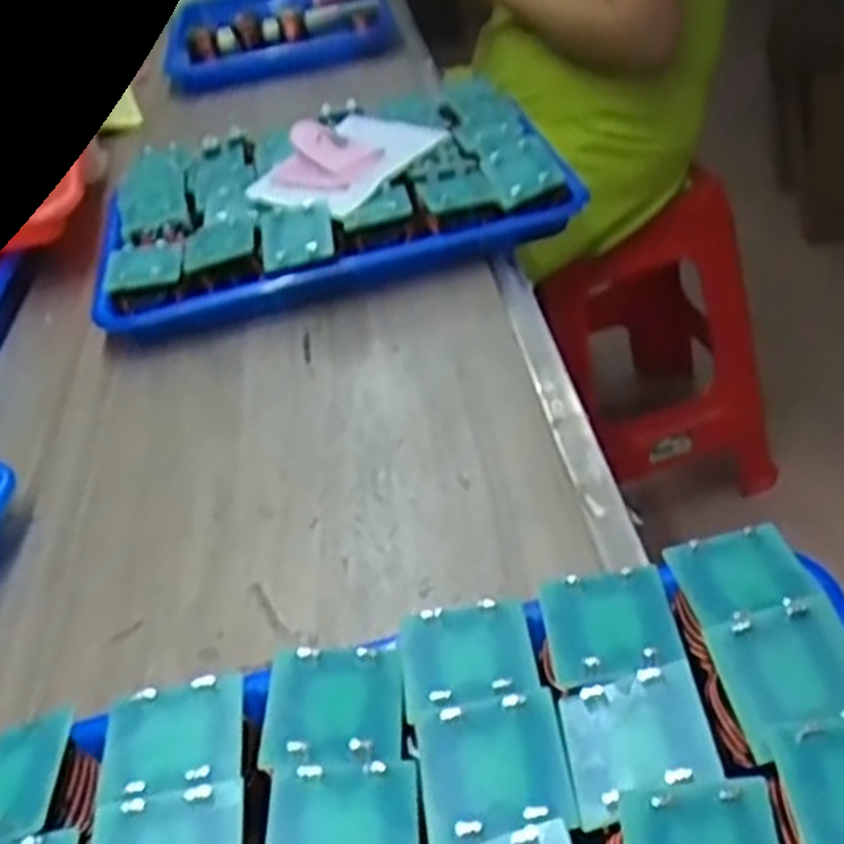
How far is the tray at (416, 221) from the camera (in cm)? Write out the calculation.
Opposite edges: (93, 296), (584, 184)
Real span ≈ 36.9 cm
Apparent span = √((584 - 93)² + (296 - 184)²) = 504 px
Focal length ≈ 990 px
Distance from the camera = focal length · real span / apparent span = 990 · 36.9 / 504 = 72.5 cm
